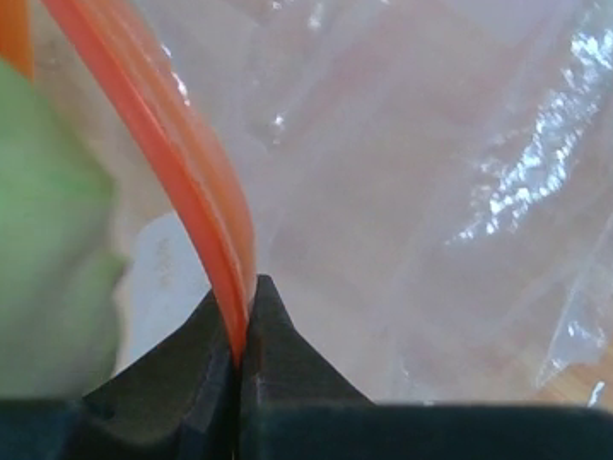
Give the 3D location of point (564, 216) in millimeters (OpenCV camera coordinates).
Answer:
(114, -6, 299)

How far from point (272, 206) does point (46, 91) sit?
4.59 inches

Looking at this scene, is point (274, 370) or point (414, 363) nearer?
point (274, 370)

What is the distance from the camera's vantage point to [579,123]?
0.296 m

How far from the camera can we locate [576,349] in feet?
1.026

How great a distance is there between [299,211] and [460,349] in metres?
0.096

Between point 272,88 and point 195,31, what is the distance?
4.4 cm

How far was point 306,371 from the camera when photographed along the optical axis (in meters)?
0.090

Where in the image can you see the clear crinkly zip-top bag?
(451, 106)

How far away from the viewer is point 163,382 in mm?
86

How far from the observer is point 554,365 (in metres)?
0.313

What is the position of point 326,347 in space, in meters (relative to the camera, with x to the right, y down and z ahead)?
(0.009, 0.054, 0.311)

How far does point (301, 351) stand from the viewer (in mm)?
99

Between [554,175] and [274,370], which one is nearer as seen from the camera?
[274,370]

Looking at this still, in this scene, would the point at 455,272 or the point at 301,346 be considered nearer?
the point at 301,346

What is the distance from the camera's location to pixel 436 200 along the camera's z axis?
30.7cm

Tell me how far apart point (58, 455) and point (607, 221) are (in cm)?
30.2

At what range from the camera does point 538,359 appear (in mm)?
310
